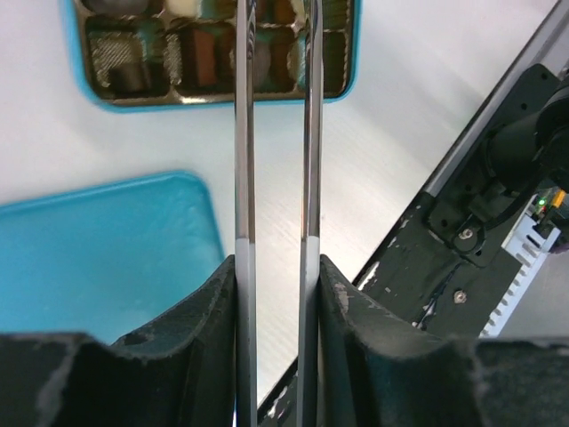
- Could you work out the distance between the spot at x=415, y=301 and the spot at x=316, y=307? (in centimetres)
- 24.1 centimetres
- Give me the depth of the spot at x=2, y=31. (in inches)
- 11.3 inches
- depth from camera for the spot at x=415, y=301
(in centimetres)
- 32.4 centimetres
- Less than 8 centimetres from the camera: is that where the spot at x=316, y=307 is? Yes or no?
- no
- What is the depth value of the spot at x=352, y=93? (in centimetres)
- 33.5 centimetres
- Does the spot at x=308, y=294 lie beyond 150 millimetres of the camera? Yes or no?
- no
